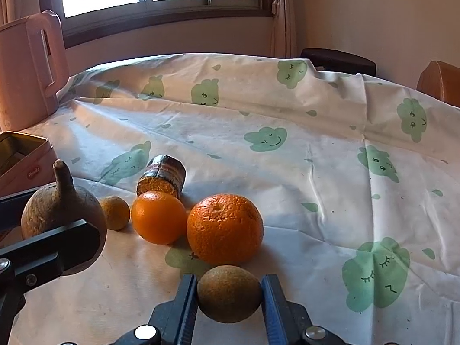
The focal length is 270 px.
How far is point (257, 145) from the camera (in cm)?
27.0
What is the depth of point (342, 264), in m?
0.16
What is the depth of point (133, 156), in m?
0.26
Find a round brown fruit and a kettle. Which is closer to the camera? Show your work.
Round brown fruit: pixel (230, 294), depth ≈ 10.5 cm
Kettle: pixel (25, 52), depth ≈ 30.0 cm
Depths: 10.5 < 30.0
Answer: round brown fruit
